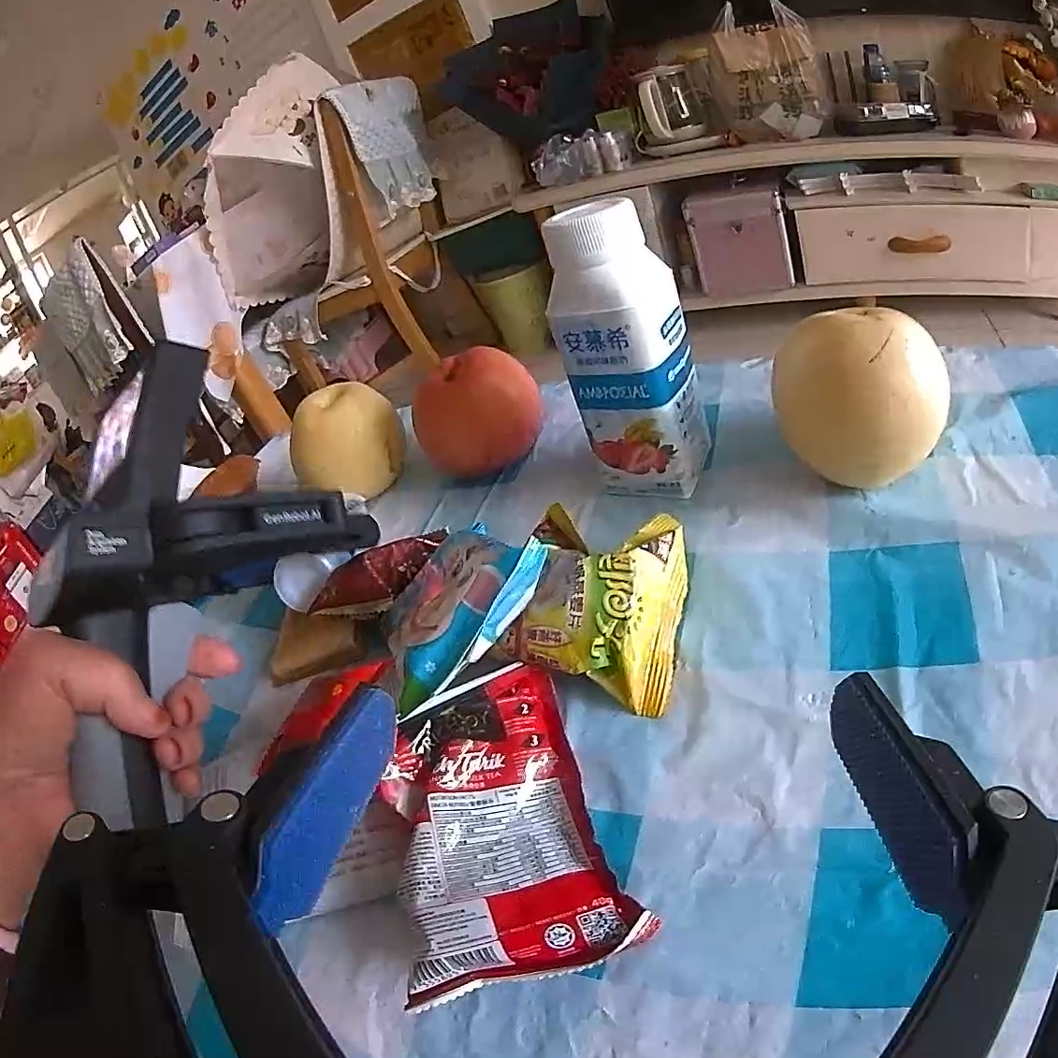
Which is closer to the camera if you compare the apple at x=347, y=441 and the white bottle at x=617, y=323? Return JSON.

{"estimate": "white bottle"}

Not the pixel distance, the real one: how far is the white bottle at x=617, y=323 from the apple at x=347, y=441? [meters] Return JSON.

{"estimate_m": 0.196}

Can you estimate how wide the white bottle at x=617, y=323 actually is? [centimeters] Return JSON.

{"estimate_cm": 5.4}

